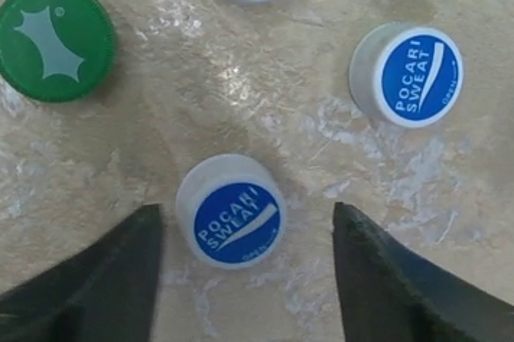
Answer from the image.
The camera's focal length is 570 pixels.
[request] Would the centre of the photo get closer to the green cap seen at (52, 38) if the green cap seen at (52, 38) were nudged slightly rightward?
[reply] Yes
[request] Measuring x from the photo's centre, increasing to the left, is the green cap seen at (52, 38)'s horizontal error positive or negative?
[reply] Positive
